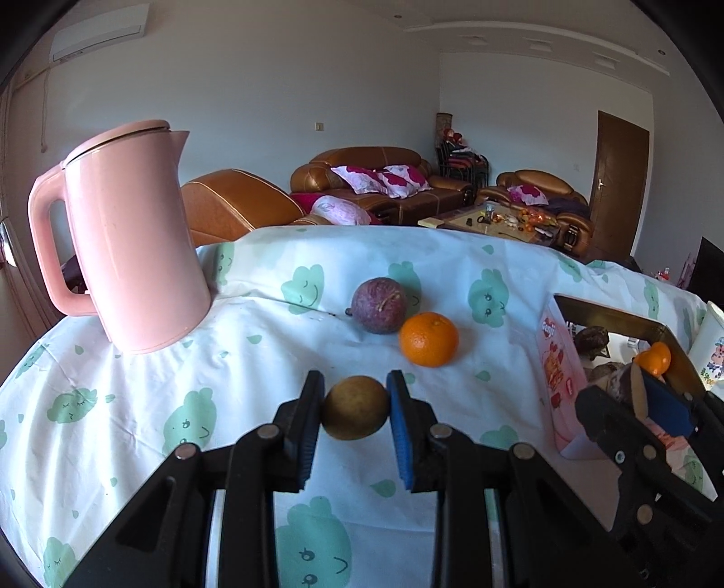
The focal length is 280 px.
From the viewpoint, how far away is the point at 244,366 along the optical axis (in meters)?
0.204

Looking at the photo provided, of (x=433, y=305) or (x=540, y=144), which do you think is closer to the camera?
(x=433, y=305)

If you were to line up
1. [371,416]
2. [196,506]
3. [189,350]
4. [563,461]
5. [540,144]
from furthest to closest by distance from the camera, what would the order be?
[540,144] > [189,350] > [563,461] > [371,416] > [196,506]

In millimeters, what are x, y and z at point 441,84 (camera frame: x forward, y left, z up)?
(3262, -1444, 3708)

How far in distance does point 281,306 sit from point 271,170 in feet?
7.926

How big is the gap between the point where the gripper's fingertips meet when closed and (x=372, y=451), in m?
0.058

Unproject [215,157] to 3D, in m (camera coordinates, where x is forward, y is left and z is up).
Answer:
(1.782, 1.115, 1.222)

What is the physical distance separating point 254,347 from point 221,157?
7.455 ft

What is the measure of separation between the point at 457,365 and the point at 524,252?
6.17 inches

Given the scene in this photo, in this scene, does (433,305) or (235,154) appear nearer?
(433,305)

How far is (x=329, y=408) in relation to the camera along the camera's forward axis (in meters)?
0.103

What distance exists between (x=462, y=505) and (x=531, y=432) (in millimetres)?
147

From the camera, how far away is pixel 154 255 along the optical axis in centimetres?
20.3

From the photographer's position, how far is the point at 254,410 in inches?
6.86

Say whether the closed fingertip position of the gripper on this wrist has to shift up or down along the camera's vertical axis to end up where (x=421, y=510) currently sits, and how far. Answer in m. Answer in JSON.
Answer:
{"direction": "down", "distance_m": 0.075}

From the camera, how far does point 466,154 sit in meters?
3.280

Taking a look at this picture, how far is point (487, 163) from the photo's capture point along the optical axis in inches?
135.47

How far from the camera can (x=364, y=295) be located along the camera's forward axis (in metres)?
0.227

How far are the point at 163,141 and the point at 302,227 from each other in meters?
0.193

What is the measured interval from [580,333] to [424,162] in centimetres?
382.8

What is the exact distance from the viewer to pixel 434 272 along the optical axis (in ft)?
0.871

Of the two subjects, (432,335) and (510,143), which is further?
(510,143)

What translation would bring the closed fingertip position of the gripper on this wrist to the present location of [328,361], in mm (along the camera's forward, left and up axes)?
(91, 20, -8)

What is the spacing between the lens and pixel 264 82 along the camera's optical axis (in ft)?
5.647

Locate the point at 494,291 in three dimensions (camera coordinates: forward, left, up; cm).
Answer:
(25.5, -14.3, 1.8)

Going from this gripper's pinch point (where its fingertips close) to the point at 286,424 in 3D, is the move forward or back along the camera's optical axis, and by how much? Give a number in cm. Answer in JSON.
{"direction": "back", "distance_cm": 4.6}

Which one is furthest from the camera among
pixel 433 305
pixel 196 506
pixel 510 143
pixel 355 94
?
pixel 510 143
